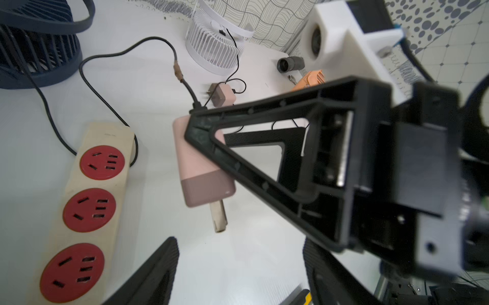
**Question:** Suppose a half-photo thumbnail must exclude the socket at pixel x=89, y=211. Which half, left or right, should it show?
**Answer:** right

**Question:** If the photo is rotated 90 degrees clockwise, which ends up farther right: the socket or the power strip?
**Answer:** the socket

**Question:** To measure how far the socket is from the gripper, holding the tape's zero end at the gripper, which way would the tape run as seen from the camera, left or right?
**Answer:** left

**Question:** With pixel x increasing to the right, is the image centre's x minus the power strip's x-coordinate positive or negative?
**Answer:** positive

**Question:** Which side of the frame, right or left, is free of the power strip?
**Answer:** right

**Question:** Scrolling through this picture from its lower end, which of the power strip or the socket do you come across first?
**Answer:** the power strip

